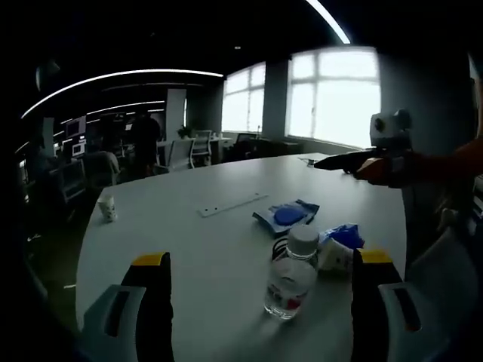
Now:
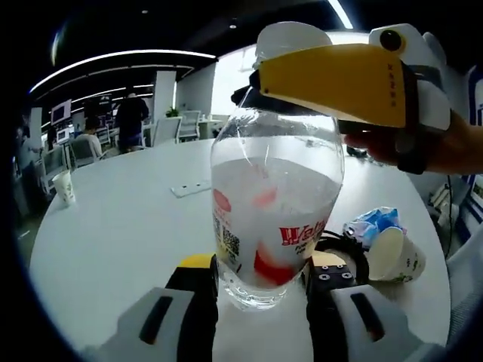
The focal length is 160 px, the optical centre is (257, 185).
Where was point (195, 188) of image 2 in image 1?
[215, 210]
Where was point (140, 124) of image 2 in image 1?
[155, 143]
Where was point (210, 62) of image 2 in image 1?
[218, 80]
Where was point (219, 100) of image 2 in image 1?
[229, 118]
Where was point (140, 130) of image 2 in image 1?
[155, 149]
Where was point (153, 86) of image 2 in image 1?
[164, 102]
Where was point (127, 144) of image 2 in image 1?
[144, 162]
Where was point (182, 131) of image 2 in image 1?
[195, 150]
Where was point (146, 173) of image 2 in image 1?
[174, 197]
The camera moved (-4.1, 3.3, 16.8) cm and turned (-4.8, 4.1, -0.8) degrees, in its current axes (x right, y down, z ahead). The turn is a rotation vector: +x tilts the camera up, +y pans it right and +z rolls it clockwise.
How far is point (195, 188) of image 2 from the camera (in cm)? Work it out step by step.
Same point in image 1: (215, 210)
Lens distortion: small
Without the rotation = (215, 210) rotated by (4.8, -4.1, 0.8) degrees = (203, 196)
Parallax in x = 203 − 195 = 8 px, too small to triangulate
Depth by eye ≈ 34.5 cm
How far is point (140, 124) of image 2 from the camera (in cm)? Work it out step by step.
Same point in image 1: (155, 143)
Lens distortion: too large to triangulate
Depth by eye ≈ 173.6 cm
